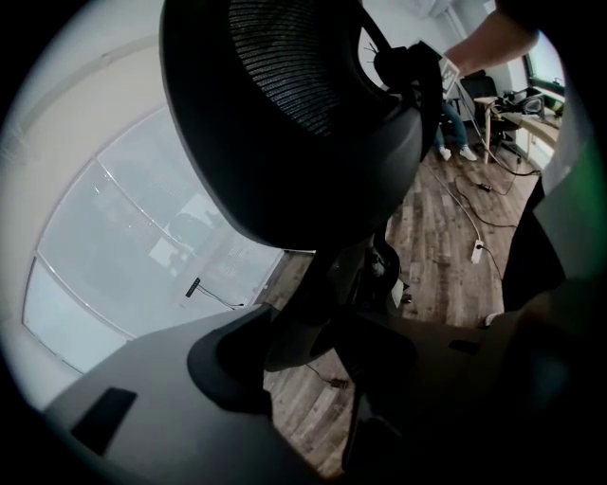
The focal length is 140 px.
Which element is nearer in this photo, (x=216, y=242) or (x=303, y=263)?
(x=216, y=242)

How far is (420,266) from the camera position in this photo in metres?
0.882

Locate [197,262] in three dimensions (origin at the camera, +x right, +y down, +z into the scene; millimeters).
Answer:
(-1066, 230, 1246)

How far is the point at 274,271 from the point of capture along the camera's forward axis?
1882 millimetres

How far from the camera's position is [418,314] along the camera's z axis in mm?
703

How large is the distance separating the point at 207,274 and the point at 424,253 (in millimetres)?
2002

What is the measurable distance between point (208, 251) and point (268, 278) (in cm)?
84.0

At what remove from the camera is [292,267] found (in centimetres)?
172.2

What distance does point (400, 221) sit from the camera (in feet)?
4.026

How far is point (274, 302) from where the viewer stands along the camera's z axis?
1511 millimetres

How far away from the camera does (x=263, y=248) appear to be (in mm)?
1766

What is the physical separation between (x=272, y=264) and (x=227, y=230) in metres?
0.732

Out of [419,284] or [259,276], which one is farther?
[259,276]

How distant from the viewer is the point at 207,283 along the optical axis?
1.309 metres

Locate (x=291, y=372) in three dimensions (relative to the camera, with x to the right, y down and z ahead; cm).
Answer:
(-9.4, 106.7, 90.1)

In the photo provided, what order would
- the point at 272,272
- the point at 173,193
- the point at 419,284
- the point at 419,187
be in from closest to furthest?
the point at 419,284 → the point at 173,193 → the point at 419,187 → the point at 272,272

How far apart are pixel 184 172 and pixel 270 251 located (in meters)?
1.341
